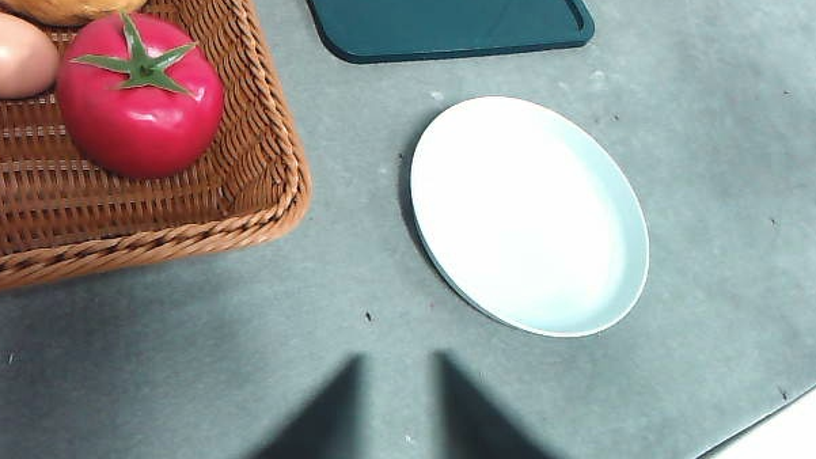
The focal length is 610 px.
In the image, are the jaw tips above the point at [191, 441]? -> Yes.
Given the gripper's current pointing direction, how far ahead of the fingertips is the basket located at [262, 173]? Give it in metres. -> Roughly 0.217 m.
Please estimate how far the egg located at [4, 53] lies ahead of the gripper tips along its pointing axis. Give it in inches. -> Roughly 8.5 in.
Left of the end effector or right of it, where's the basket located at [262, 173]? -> Left.
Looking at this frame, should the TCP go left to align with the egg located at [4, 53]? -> Yes.
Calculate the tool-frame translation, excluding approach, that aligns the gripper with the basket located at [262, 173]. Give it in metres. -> Left: 0.076 m and down: 0.022 m.
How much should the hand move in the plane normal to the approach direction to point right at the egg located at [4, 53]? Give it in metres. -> Left: 0.200 m and up: 0.041 m.
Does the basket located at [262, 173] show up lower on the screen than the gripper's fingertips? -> No.
